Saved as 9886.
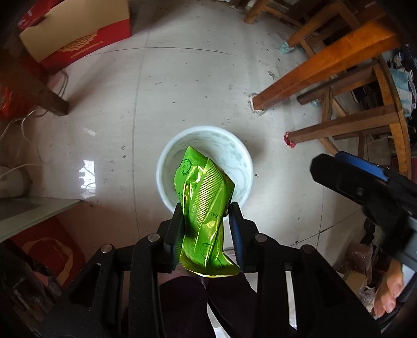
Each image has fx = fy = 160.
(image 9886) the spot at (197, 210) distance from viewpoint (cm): 9.6
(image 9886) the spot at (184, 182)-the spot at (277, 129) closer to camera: spot at (184, 182)
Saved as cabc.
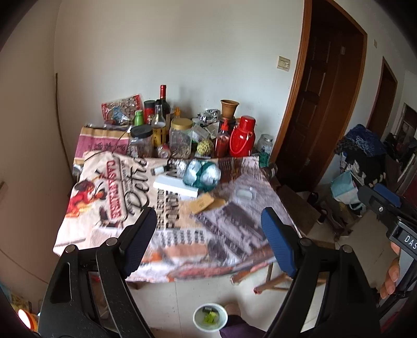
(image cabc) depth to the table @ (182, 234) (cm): 40.9
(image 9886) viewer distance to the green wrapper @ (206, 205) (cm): 9.5
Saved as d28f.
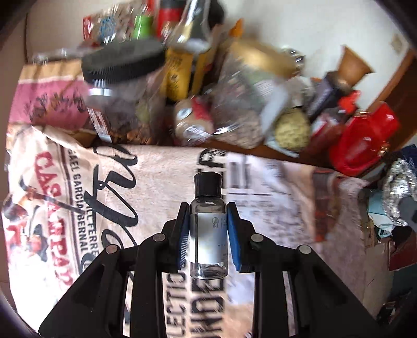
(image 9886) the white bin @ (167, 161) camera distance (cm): 29.0
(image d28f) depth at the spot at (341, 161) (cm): 23.9
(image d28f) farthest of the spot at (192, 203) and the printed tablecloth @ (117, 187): printed tablecloth @ (117, 187)
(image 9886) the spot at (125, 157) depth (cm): 41.0
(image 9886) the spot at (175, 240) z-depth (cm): 7.5
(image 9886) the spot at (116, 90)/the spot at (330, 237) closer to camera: spot at (116, 90)
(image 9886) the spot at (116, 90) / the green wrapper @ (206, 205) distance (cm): 49.4
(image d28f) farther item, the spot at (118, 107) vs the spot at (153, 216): spot at (153, 216)
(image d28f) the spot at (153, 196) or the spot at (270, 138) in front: spot at (153, 196)
